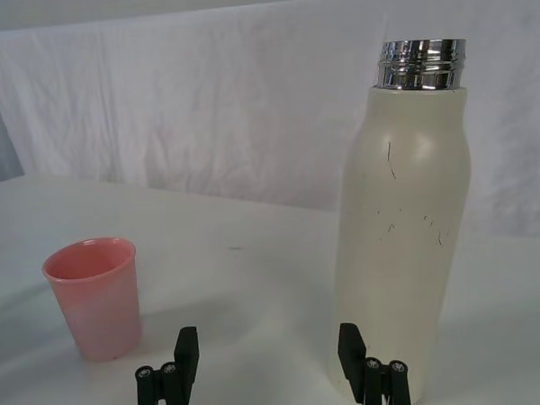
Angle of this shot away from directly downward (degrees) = 69°
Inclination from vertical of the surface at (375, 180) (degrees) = 7°
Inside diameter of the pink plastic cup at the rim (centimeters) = 6.1 cm
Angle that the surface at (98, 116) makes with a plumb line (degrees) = 2°
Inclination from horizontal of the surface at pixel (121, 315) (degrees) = 86°
